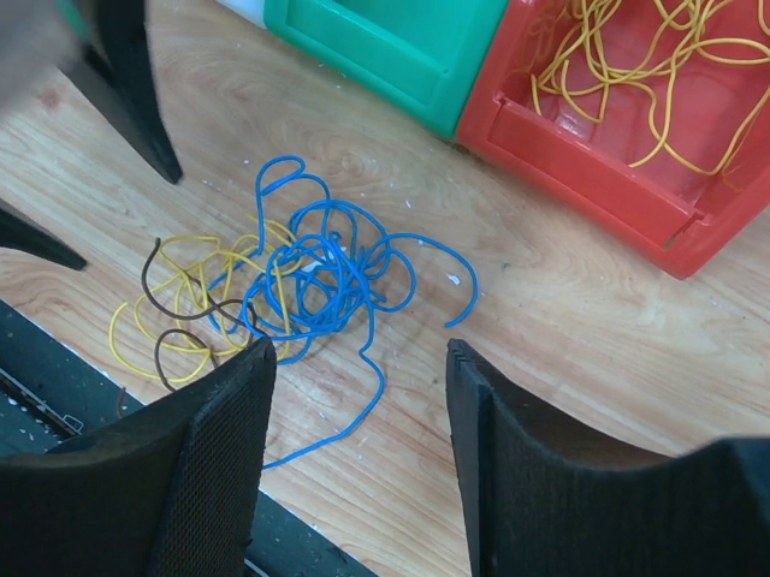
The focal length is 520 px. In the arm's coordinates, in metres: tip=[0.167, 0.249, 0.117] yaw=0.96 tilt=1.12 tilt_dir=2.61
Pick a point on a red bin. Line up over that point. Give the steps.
Red bin: at (675, 210)
Where the gripper would land: (404, 379)
Gap right in the image: about 0.115 m
Gap up in the image: about 0.062 m
Image right, in the arm's axes = (cos(yaw), sin(yaw)) = (cos(0.96), sin(0.96)) = (0.574, 0.819)
Image up, in the arm's axes = (-sin(yaw), cos(yaw)) = (-0.819, 0.574)
Move = gap right * image right + gap up * image up = 0.115 * (0.574, 0.819) + 0.062 * (-0.819, 0.574) = (0.015, 0.130) m
New position = tip + move = (0.167, 0.249) + (0.015, 0.130) = (0.182, 0.379) m
Distance to move = sqrt(0.015^2 + 0.130^2) = 0.131 m
Lined up to begin with (within 0.02 m)? 0.131 >= 0.02, so no
